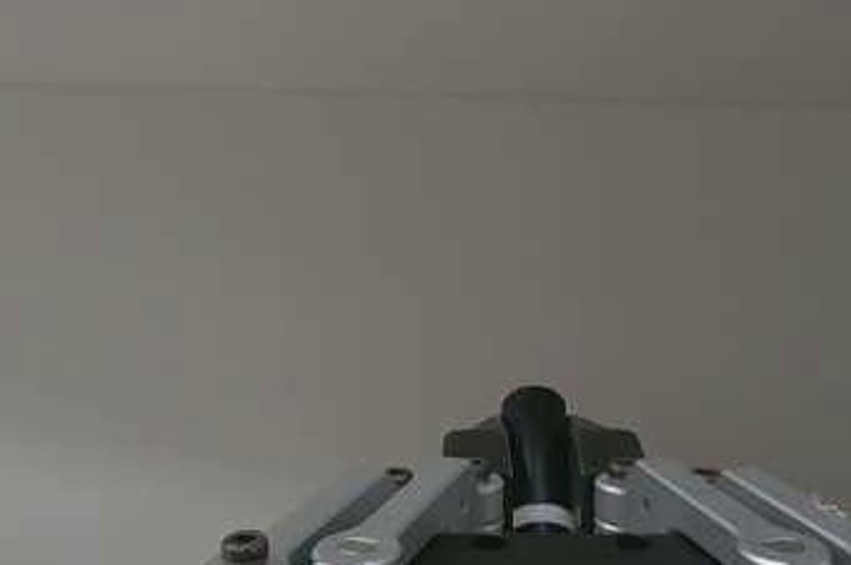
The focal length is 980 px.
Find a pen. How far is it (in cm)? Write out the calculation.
Pixel: (539, 446)
Opposite edges: (509, 463), (576, 454)
Size in pixels = √((576 - 509)² + (463 - 454)²) = 68 px
Physical size ≈ 1.4 cm
Depth = focal length · physical size / size in pixels = 980 · 1.4 / 68 = 20.2 cm
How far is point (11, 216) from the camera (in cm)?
50.6
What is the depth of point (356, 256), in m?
0.442
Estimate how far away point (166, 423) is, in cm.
47.1
